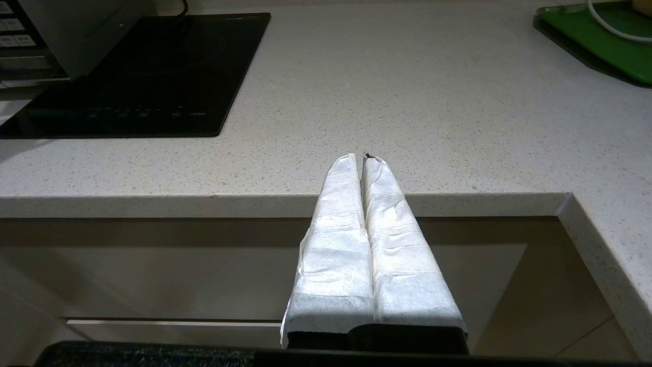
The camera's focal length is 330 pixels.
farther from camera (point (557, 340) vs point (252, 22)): Point (252, 22).
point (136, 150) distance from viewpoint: 383 mm.
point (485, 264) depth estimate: 410 mm.
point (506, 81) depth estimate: 465 mm.
